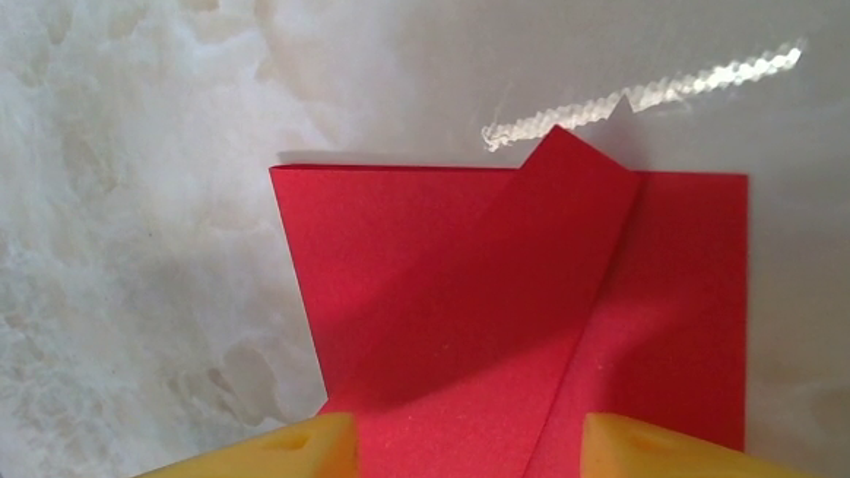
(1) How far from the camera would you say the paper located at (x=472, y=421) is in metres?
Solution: ~0.112 m
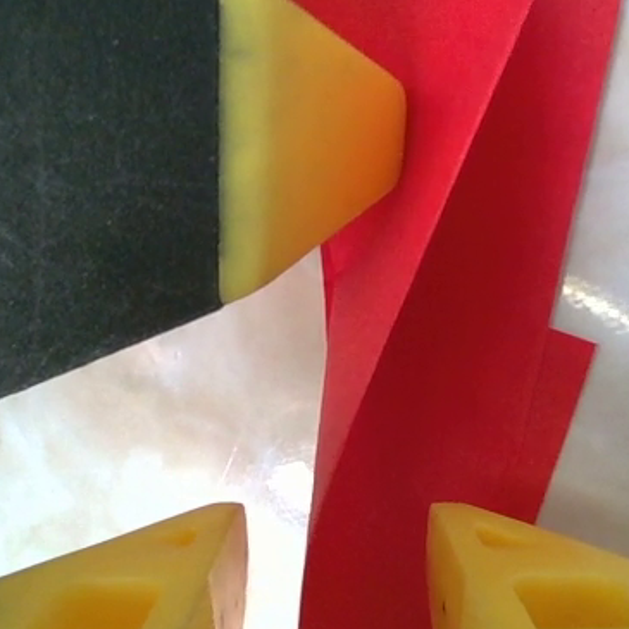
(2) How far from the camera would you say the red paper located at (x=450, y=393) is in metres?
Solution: ~0.107 m
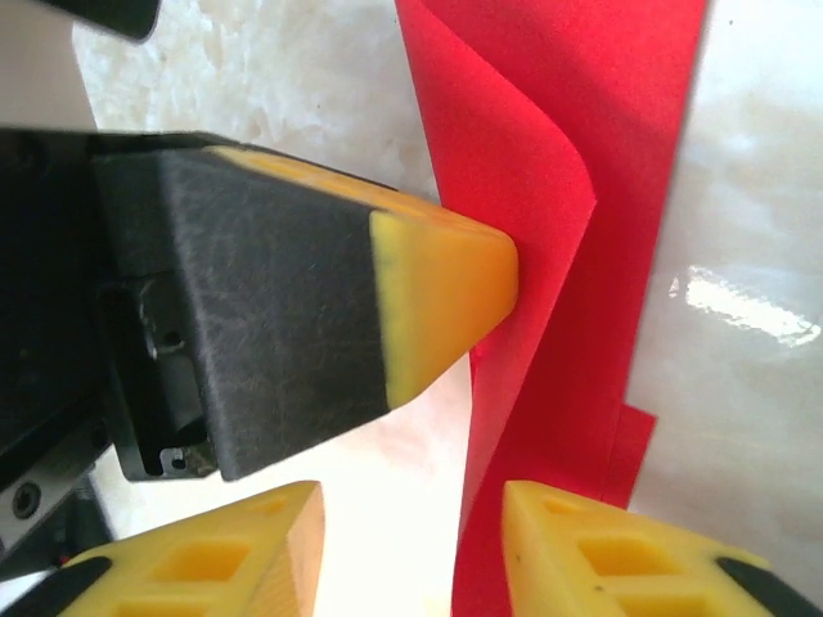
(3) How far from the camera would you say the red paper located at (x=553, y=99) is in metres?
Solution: ~0.120 m
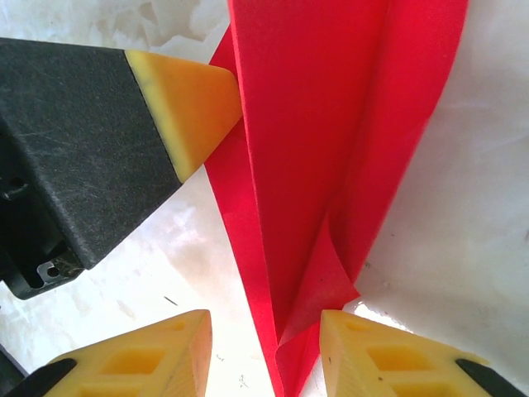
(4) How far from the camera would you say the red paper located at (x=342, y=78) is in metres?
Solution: ~0.089 m
